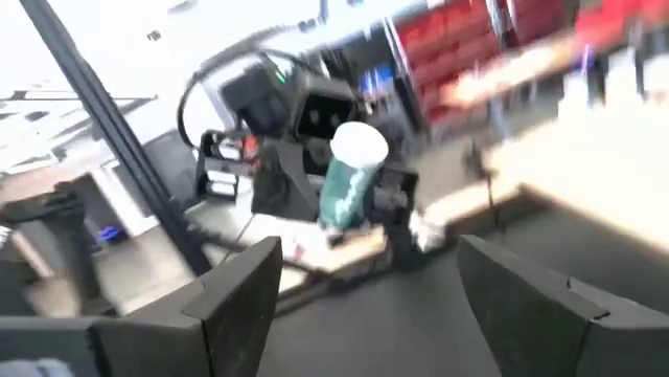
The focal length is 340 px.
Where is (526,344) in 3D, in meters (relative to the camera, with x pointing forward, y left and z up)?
(0.073, -0.042, -0.034)

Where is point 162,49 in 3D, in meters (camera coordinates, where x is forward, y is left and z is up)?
(3.867, 2.006, 1.619)

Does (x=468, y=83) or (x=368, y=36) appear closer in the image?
(x=468, y=83)

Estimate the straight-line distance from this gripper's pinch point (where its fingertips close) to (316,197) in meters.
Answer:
0.107

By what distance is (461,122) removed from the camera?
4.150 m

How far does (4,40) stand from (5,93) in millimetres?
543

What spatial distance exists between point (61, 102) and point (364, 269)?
4.424 meters

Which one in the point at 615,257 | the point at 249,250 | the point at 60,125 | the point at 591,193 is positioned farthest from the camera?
the point at 60,125

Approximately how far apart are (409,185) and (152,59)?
4.456 meters

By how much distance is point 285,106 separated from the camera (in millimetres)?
329

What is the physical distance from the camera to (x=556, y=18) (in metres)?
3.710

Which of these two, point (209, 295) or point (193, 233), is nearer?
point (209, 295)

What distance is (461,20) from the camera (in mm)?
3815

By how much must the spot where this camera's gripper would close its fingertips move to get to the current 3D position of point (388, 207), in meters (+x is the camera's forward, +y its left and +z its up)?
(0.189, -0.036, 0.003)

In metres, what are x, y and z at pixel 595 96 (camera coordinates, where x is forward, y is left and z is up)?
(0.442, -0.343, 0.123)

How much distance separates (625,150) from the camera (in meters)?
0.354

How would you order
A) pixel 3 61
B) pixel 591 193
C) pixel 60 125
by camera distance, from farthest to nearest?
pixel 60 125 → pixel 3 61 → pixel 591 193

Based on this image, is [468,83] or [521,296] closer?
[521,296]

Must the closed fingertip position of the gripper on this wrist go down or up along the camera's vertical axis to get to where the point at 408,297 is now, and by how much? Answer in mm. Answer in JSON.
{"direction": "down", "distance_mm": 150}

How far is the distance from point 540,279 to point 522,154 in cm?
44.9

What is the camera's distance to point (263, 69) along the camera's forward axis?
323mm

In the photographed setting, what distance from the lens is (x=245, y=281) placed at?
75 mm

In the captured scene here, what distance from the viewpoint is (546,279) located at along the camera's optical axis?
0.073 m

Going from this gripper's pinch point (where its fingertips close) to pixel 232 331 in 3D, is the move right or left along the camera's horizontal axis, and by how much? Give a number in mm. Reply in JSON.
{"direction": "left", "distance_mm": 32}

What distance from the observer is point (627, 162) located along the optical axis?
0.331 m

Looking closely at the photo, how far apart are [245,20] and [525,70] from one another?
308.3 cm

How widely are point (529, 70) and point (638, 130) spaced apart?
220.5cm
